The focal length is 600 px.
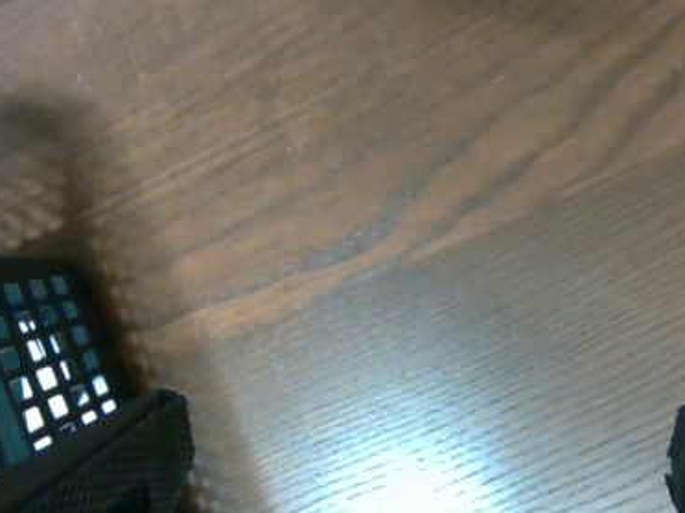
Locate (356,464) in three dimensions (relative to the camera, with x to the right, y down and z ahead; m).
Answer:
(0.008, 0.099, 0.292)

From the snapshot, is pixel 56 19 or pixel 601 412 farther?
pixel 56 19

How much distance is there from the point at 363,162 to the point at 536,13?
4.06 inches

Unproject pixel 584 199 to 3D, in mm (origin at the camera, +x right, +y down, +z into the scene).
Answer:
(109, -25, 256)

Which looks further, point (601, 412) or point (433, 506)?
point (433, 506)

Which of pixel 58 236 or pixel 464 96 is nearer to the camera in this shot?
pixel 464 96

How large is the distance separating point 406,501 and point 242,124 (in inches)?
7.69

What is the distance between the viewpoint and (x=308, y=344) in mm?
292

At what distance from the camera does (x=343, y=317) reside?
0.940 ft

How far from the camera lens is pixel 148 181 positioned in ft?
0.994

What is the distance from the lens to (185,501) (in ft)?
1.028

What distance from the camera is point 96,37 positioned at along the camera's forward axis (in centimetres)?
30.3

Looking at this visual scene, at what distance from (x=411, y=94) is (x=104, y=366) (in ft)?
0.627

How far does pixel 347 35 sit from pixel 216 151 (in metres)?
0.083

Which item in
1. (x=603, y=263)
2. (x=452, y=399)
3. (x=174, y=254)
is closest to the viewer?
(x=603, y=263)

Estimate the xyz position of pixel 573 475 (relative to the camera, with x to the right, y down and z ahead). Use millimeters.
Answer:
(107, 101, 268)

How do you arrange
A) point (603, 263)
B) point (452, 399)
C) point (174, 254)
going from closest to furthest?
1. point (603, 263)
2. point (452, 399)
3. point (174, 254)

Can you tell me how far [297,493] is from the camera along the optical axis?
11.80 inches

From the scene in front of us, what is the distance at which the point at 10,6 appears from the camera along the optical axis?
12.27 inches

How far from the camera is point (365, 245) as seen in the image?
28.1 cm

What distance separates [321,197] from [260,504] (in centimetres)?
15.3

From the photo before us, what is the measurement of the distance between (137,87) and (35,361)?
0.133 m

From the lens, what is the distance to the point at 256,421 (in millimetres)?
301
